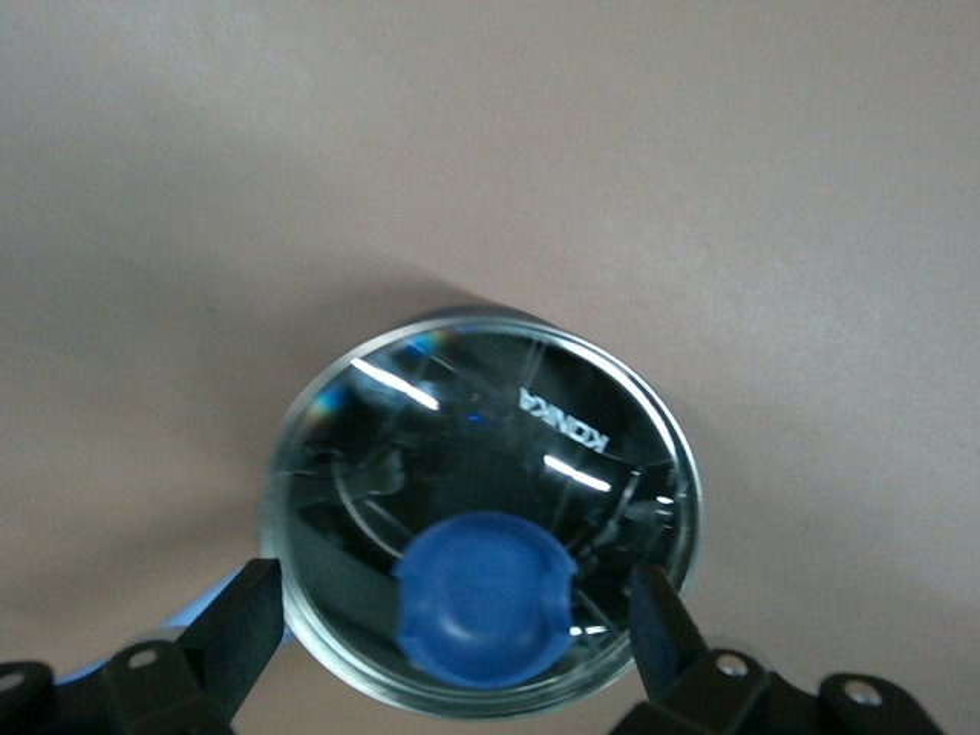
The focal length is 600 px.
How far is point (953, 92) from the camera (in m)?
0.280
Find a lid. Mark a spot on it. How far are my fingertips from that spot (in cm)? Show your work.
Where the fingertips would meet: pixel (457, 598), depth ≈ 16.4 cm
Lid: pixel (461, 414), depth ≈ 23.3 cm
Forward = object depth - fingertip depth = 23.3 - 16.4 = 6.9 cm
Right of the fingertips ≈ -0.3 cm
Down from the fingertips ≈ -4.7 cm
Distance = √(forward² + right² + down²) = √(6.9² + (-0.3)² + (-4.7)²) = 8.4 cm
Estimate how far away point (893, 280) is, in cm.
29.9
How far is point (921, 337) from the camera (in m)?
0.307
